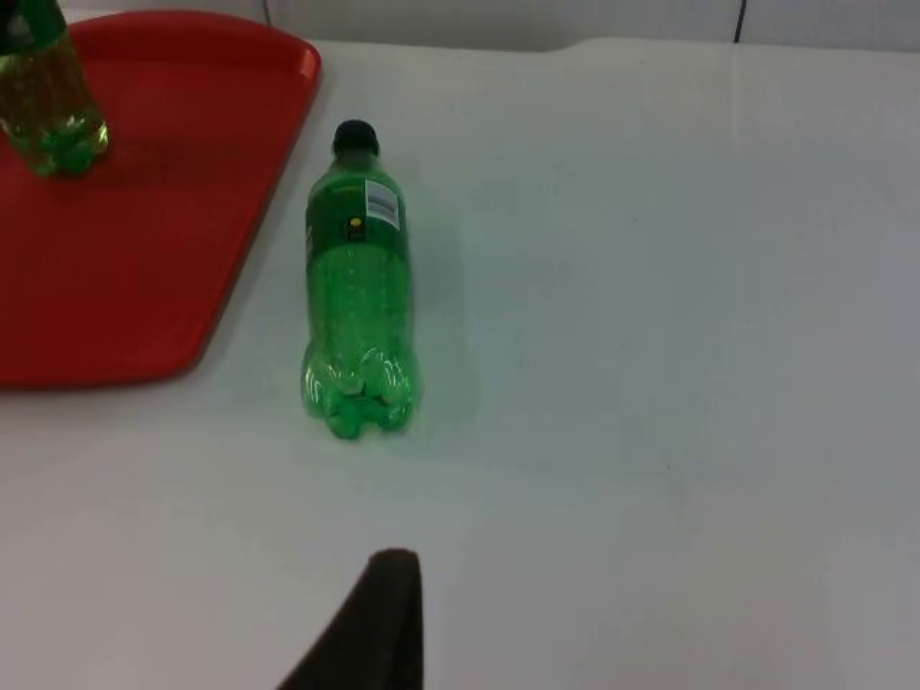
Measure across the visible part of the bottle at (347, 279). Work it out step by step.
Actual size ≈ 5.8 cm
Opposite edges: (306, 279), (410, 279)
Size in the image = 410 − 306 = 104 px
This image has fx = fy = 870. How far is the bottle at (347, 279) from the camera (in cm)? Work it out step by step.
Distance = focal length × actual size ÷ size in the image = 870 × 5.8 ÷ 104 = 48.5 cm
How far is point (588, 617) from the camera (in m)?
0.40
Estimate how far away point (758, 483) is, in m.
0.45
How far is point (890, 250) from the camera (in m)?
0.55
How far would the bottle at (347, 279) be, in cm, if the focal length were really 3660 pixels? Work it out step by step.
Distance = focal length × actual size ÷ size in the image = 3660 × 5.8 ÷ 104 = 204.1 cm
